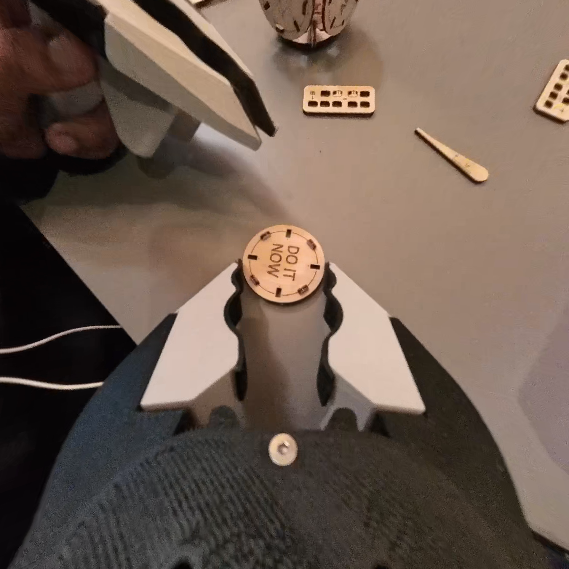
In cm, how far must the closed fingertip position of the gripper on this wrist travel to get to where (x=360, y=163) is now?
9.4

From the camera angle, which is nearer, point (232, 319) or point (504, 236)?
point (232, 319)

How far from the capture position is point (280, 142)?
0.18m

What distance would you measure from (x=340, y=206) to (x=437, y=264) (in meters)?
0.07

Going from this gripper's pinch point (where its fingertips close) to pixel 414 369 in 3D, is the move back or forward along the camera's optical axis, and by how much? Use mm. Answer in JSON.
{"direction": "back", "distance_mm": 81}

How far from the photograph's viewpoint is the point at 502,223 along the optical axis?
160 mm

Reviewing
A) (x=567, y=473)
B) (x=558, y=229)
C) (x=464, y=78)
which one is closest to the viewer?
(x=567, y=473)

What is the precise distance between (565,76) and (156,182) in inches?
12.52

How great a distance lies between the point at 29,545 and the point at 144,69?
0.14 m

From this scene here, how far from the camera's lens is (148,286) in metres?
0.16

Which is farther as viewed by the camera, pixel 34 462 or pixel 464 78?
pixel 464 78

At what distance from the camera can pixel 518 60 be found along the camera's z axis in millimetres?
188

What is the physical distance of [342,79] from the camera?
190 mm

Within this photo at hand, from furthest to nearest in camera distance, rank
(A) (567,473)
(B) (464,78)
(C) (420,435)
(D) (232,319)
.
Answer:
(B) (464,78) → (A) (567,473) → (D) (232,319) → (C) (420,435)

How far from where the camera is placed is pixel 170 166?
17.8 cm

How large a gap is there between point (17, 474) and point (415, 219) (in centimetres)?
26.1

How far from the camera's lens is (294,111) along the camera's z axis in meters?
0.18

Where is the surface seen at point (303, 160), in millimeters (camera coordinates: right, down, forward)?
(14, -92, 176)

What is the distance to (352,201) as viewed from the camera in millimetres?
168

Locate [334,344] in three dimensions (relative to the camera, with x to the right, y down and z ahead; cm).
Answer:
(1.7, 2.0, 8.0)

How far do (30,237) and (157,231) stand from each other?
0.09 m

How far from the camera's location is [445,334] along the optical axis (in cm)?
14.6

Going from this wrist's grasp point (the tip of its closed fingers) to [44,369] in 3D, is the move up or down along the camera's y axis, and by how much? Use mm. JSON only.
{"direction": "down", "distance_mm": 63}

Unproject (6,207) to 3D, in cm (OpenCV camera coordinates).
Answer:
(-20.0, -5.6, 17.1)

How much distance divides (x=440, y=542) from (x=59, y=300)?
0.684ft

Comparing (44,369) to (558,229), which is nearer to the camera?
(44,369)

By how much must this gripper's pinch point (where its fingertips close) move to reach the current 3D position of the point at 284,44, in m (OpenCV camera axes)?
(0.000, -0.186, 0.047)
